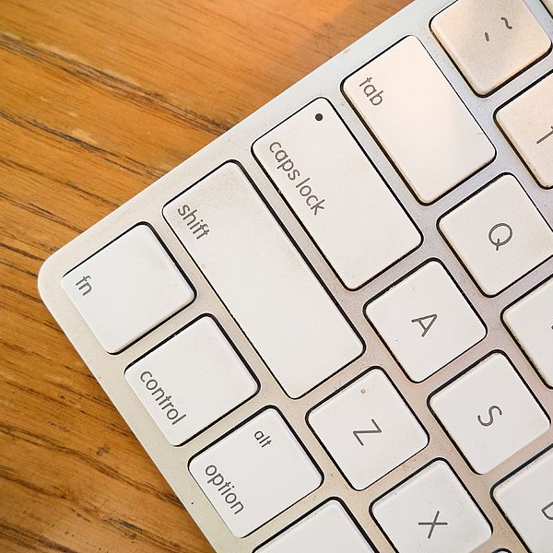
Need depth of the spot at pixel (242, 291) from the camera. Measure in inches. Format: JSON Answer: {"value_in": 5.9}
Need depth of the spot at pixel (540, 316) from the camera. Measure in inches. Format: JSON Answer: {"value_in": 5.9}
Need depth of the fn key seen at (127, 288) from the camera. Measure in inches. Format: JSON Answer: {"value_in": 5.9}
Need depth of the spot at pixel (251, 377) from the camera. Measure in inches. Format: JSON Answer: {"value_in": 5.9}
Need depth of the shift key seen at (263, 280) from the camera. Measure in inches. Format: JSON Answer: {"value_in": 5.9}
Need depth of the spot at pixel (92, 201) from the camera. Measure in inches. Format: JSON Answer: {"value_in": 6.5}
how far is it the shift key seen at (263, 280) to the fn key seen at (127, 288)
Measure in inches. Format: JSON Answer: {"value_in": 0.9}
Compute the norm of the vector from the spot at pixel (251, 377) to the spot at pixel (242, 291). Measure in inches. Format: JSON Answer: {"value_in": 0.6}
